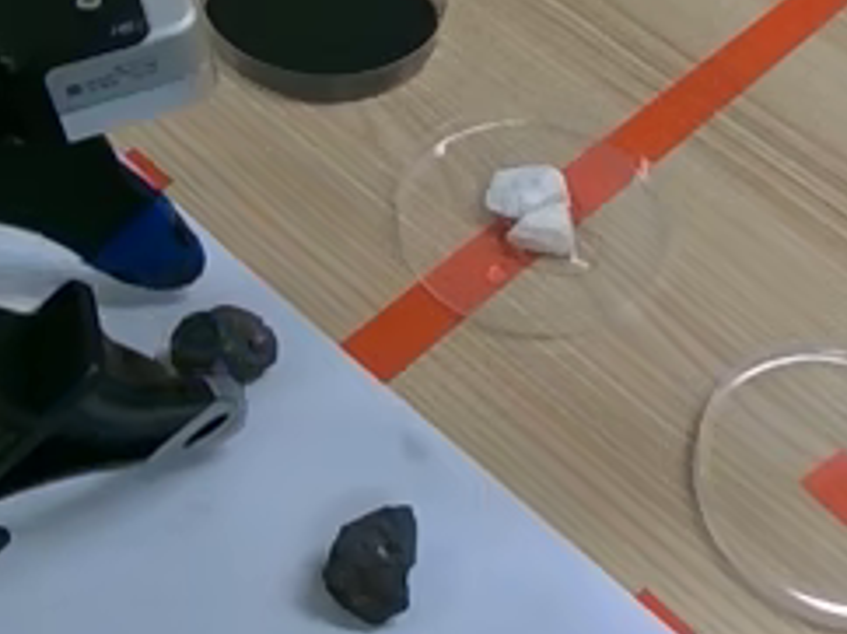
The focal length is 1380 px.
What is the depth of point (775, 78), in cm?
52.7
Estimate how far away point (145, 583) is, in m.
0.355
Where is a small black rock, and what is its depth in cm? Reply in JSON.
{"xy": [365, 576], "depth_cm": 35.0}
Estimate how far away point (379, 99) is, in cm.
48.5
